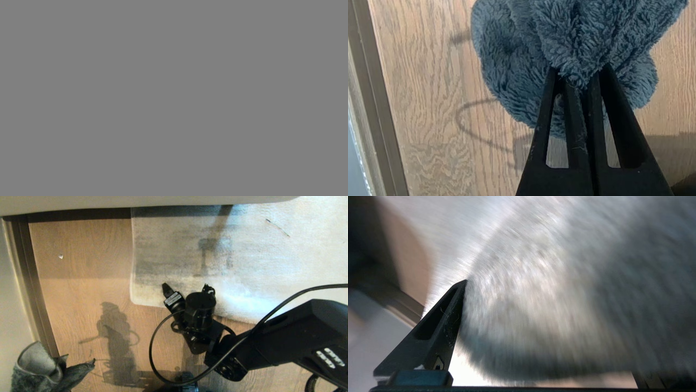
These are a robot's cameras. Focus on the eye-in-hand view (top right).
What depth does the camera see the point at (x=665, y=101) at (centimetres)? 53.2 cm
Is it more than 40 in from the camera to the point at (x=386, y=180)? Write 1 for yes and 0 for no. 0
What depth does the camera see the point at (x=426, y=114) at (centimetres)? 58.2 cm
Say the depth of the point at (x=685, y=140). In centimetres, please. 56.0 cm
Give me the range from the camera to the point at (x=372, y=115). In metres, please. 0.532 m
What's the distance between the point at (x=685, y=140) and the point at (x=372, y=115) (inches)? 19.9 in
